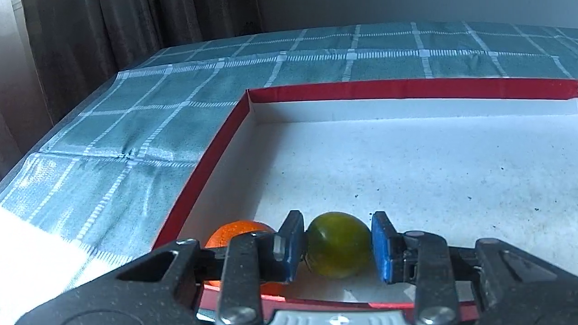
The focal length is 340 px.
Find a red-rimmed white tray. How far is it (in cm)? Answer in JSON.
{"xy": [439, 86], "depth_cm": 27.7}
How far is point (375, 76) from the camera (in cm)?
37.2
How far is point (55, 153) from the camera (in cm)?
30.2
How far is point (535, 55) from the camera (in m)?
0.395
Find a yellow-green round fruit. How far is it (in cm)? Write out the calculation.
Pixel: (337, 249)
Opposite edges: (337, 211), (337, 279)
Size in pixels = 279 - 211 = 68 px
True size: about 3.1 cm
Depth = focal length * true size / size in pixels = 340 * 3.1 / 68 = 15.5 cm
